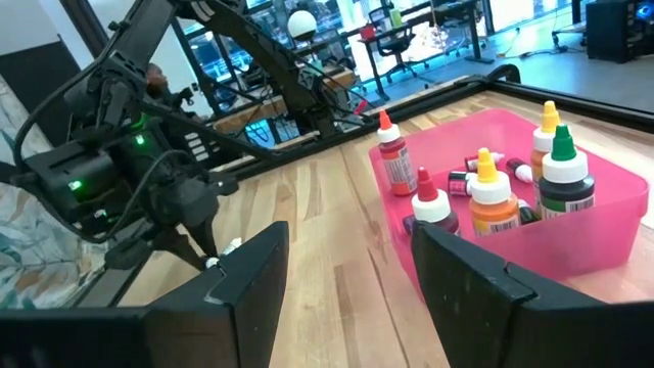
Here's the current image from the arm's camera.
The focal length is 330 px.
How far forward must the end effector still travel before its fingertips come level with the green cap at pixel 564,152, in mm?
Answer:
130 millimeters
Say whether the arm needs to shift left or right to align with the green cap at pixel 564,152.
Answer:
right
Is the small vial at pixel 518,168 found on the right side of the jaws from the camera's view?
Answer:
yes
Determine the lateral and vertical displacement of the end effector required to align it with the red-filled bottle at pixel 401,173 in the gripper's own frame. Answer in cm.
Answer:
8.7 centimeters right / 8.4 centimeters down
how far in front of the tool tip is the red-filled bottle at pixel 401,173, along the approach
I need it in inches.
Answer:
12.7 inches
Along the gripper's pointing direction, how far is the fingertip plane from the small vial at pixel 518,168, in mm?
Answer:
278 millimeters
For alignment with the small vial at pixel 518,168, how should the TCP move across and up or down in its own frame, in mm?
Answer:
216 millimeters right / 63 millimeters down
